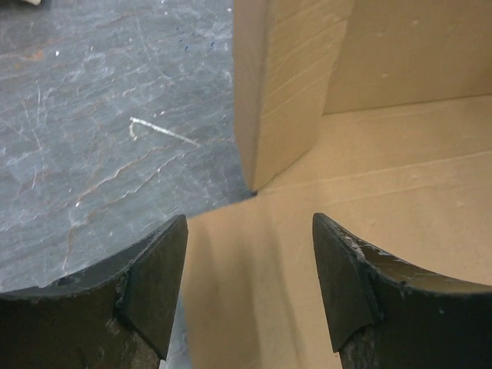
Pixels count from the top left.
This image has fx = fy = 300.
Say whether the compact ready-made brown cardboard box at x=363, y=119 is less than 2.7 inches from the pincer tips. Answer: No
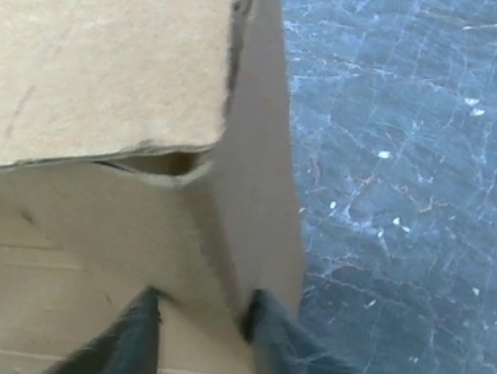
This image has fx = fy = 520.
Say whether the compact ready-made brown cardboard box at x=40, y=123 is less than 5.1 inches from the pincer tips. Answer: Yes
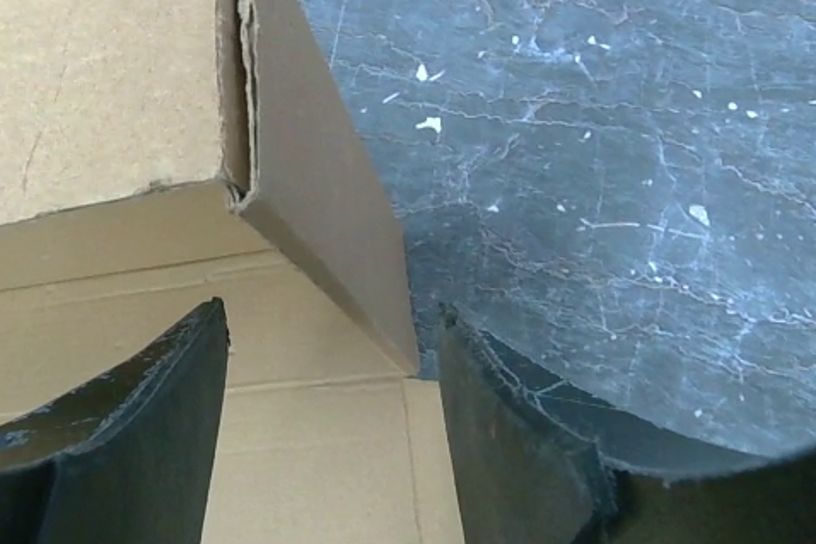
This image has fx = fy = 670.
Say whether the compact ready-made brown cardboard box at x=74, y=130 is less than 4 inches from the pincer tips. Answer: Yes
